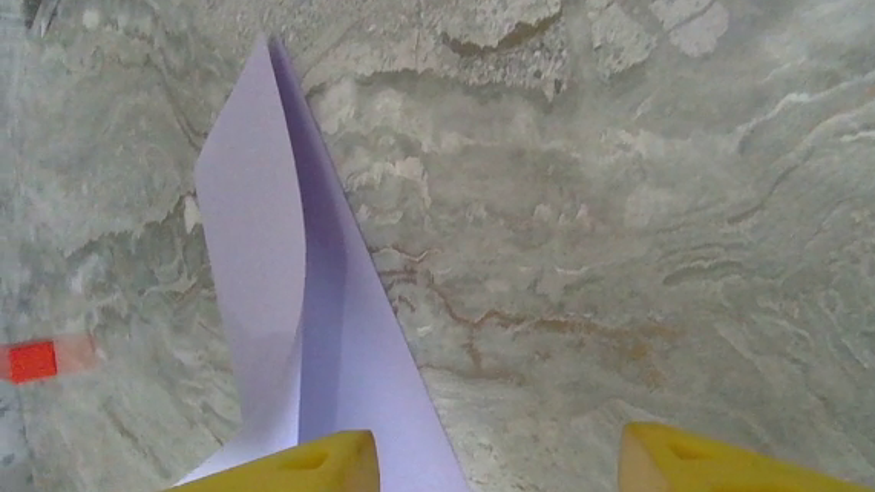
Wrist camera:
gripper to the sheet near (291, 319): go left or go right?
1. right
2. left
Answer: 2
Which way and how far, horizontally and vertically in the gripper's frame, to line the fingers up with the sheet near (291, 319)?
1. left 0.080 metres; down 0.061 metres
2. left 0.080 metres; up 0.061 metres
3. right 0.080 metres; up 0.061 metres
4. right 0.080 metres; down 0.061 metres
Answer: 1
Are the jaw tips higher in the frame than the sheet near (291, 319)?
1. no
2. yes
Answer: 1
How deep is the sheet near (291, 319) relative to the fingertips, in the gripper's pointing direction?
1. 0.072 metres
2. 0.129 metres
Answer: 2
